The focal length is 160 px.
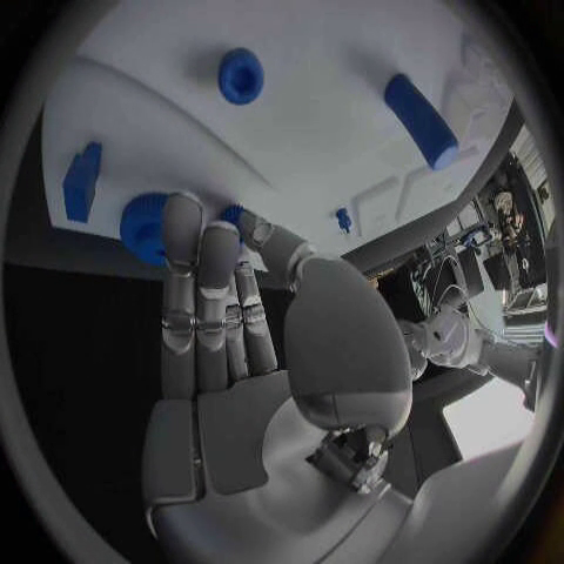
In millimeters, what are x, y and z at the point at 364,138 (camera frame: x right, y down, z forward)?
(54, -71, 73)

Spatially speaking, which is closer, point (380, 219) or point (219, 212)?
point (219, 212)

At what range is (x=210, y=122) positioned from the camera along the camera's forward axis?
0.165 ft

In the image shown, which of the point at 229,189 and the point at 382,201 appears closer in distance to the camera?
the point at 229,189

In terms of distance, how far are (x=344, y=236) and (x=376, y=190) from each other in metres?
0.097

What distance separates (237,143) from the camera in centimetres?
6.4

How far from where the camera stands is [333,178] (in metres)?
0.110

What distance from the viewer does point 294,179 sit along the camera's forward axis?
3.92 inches

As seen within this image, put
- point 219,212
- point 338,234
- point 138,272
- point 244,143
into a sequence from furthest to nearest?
1. point 338,234
2. point 138,272
3. point 219,212
4. point 244,143

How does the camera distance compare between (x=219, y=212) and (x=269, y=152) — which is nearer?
(x=269, y=152)

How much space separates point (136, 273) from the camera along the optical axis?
0.154m

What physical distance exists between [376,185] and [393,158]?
0.106 ft

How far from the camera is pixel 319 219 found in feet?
0.535

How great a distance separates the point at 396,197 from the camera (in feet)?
0.464

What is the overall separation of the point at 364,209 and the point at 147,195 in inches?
7.63

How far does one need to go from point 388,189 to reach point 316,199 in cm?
7.7

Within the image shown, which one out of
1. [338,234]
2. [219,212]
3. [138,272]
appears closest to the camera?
[219,212]

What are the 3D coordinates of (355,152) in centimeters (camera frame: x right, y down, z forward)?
(5.2, -6.9, 8.4)

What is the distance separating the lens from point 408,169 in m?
0.106

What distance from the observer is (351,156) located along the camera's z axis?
0.088 meters

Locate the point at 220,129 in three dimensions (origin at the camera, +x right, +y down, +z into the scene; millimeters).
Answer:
(-25, -53, 54)

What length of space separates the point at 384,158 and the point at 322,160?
0.190ft
